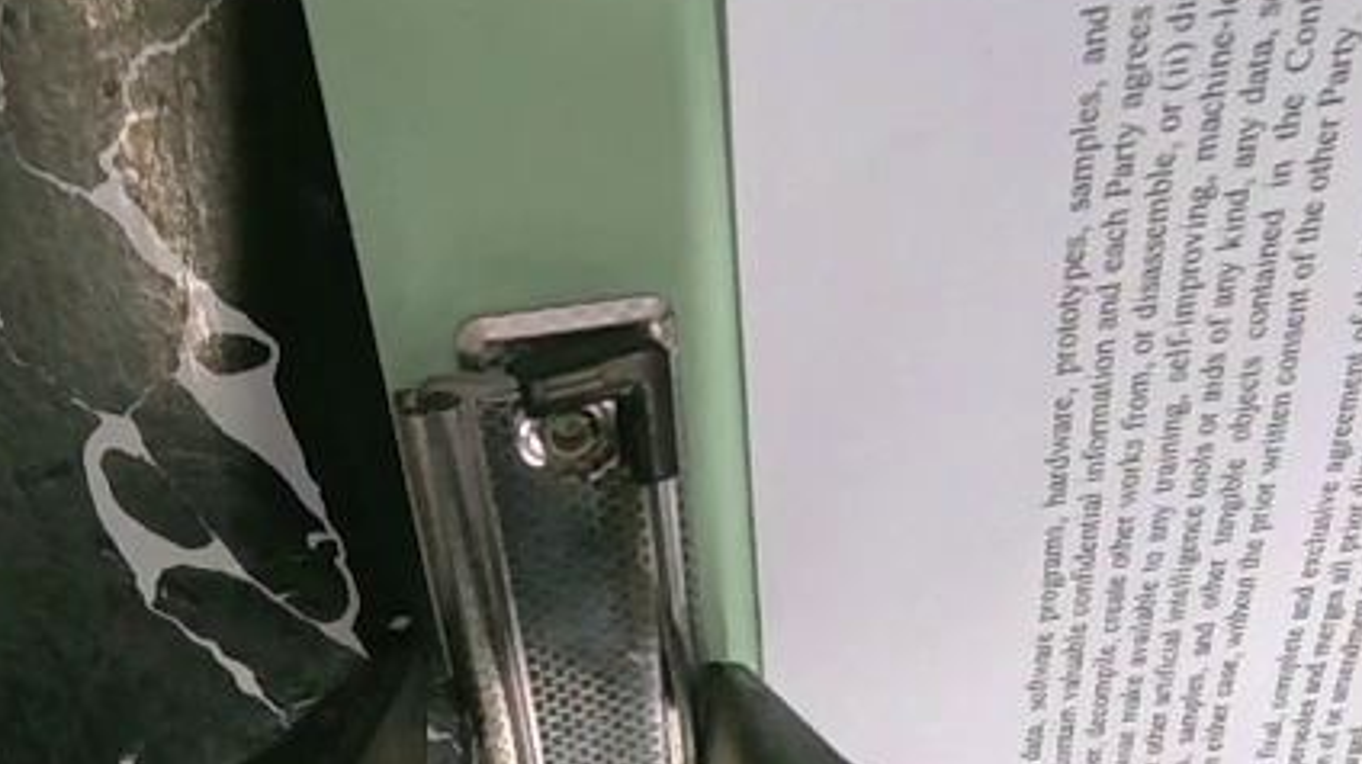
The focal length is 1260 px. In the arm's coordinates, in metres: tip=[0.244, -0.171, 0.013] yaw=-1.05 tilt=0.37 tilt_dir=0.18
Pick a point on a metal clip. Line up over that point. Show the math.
Metal clip: pixel (576, 678)
Spot straight below the gripper: (570, 690)
Error right in the picture: about 0.000 m
Error up in the picture: about 0.006 m
Picture right, in the arm's axes = (cos(yaw), sin(yaw)) = (cos(-1.05), sin(-1.05)) = (0.498, -0.867)
Picture up, in the arm's axes = (-sin(yaw), cos(yaw)) = (0.867, 0.498)
Move = error right * picture right + error up * picture up = 0.000 * (0.498, -0.867) + 0.006 * (0.867, 0.498) = (0.005, 0.003) m
New position = tip + move = (0.244, -0.171) + (0.005, 0.003) = (0.249, -0.168) m
Distance to move = sqrt(0.005^2 + 0.003^2) = 0.006 m
Lined up before moving (within 0.02 m)? 0.006 < 0.02, so yes
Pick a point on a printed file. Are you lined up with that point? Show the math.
Printed file: pixel (1096, 293)
Spot straight below the gripper: (570, 690)
Error right in the picture: about 0.057 m
Error up in the picture: about 0.047 m
Picture right, in the arm's axes = (cos(yaw), sin(yaw)) = (cos(-1.05), sin(-1.05)) = (0.498, -0.867)
Picture up, in the arm's axes = (-sin(yaw), cos(yaw)) = (0.867, 0.498)
Move = error right * picture right + error up * picture up = 0.057 * (0.498, -0.867) + 0.047 * (0.867, 0.498) = (0.069, -0.026) m
New position = tip + move = (0.244, -0.171) + (0.069, -0.026) = (0.313, -0.197) m
Distance to move = sqrt(0.069^2 + (-0.026)^2) = 0.074 m
Lined up (within 0.02 m)? 0.074 >= 0.02, so no
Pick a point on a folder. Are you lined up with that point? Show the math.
Folder: pixel (502, 101)
Spot straight below the gripper: (570, 690)
Error right in the picture: about -0.006 m
Error up in the picture: about 0.067 m
Picture right, in the arm's axes = (cos(yaw), sin(yaw)) = (cos(-1.05), sin(-1.05)) = (0.498, -0.867)
Picture up, in the arm's axes = (-sin(yaw), cos(yaw)) = (0.867, 0.498)
Move = error right * picture right + error up * picture up = -0.006 * (0.498, -0.867) + 0.067 * (0.867, 0.498) = (0.055, 0.039) m
New position = tip + move = (0.244, -0.171) + (0.055, 0.039) = (0.299, -0.132) m
Distance to move = sqrt(0.055^2 + 0.039^2) = 0.067 m
Lined up (within 0.02 m)? 0.067 >= 0.02, so no
